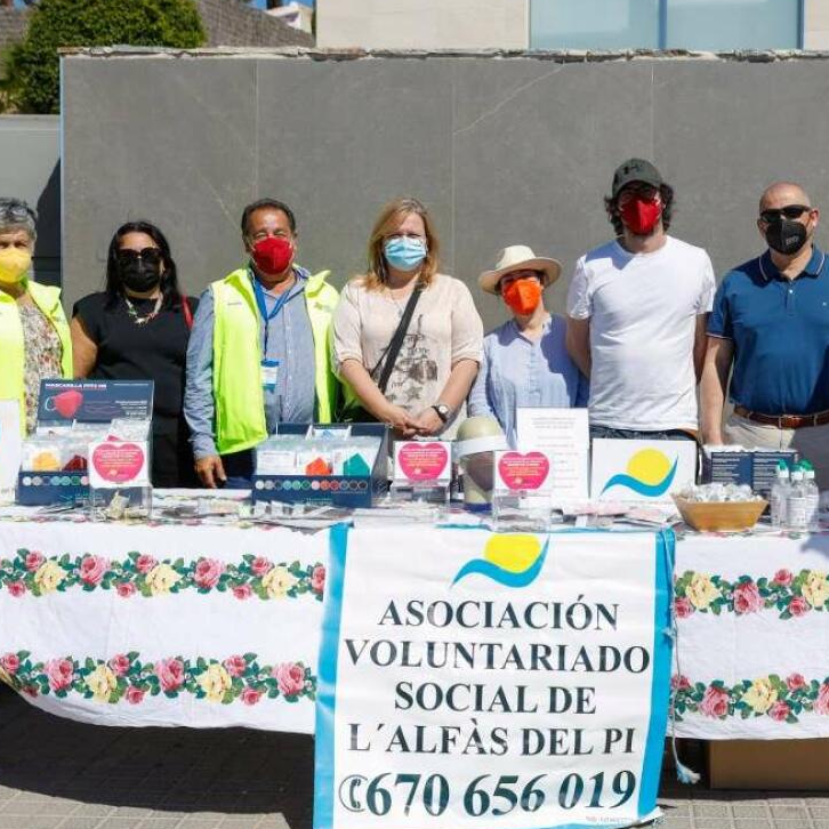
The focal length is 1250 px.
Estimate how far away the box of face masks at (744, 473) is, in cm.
398.8
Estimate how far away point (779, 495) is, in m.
3.803
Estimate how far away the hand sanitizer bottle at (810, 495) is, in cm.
379.7
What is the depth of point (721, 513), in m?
3.709
